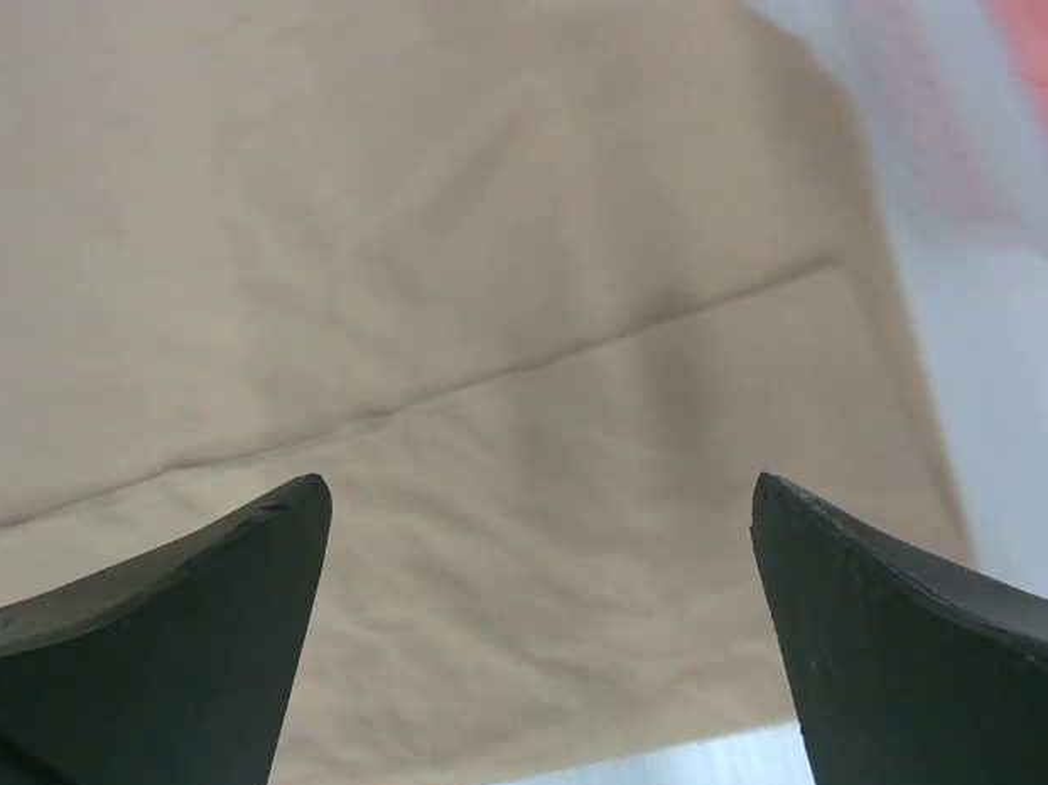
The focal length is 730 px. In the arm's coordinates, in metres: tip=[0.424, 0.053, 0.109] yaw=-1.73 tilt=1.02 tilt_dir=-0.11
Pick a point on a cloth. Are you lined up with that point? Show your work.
Cloth: pixel (441, 252)
Going straight down, the gripper lands at: (565, 496)
Offset right in the picture ≈ -0.043 m
Offset up in the picture ≈ 0.085 m
Picture right, in the arm's axes = (cos(yaw), sin(yaw)) = (cos(-1.73), sin(-1.73)) = (-0.159, -0.987)
Picture up, in the arm's axes = (-sin(yaw), cos(yaw)) = (0.987, -0.159)
Move = offset right · picture right + offset up · picture up = -0.043 · (-0.159, -0.987) + 0.085 · (0.987, -0.159) = (0.091, 0.029) m
Goal = tip + move = (0.424, 0.053) + (0.091, 0.029) = (0.515, 0.082) m
Length of the move = √(0.091² + 0.029²) = 0.096 m
Lined up (within 0.02 m)? 0.096 ≥ 0.02, so no
